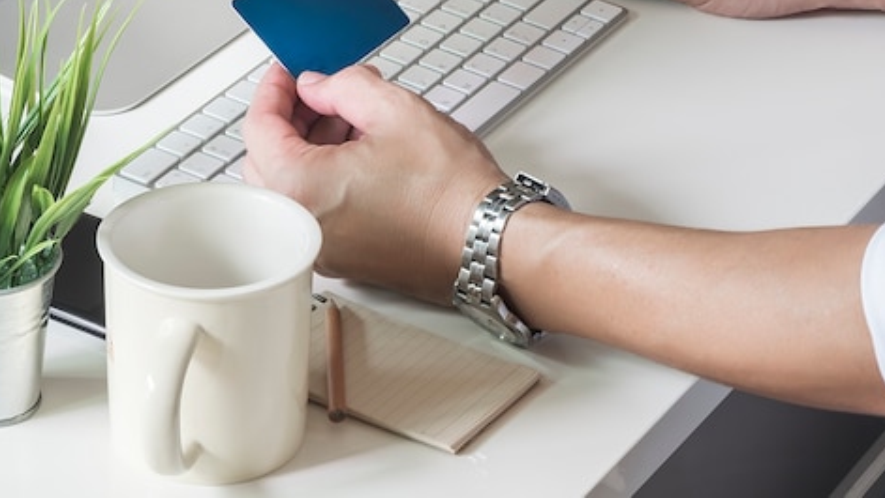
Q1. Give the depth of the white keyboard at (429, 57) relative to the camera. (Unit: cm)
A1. 133 centimetres.

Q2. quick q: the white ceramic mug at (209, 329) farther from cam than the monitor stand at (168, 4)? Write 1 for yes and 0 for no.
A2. 0

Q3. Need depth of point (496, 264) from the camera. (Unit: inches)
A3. 46 inches.

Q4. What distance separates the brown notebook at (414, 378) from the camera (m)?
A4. 1.13 metres.

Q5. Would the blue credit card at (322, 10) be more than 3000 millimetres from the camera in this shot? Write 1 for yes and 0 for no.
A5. 0

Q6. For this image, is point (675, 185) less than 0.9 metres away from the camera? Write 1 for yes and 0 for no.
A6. 0

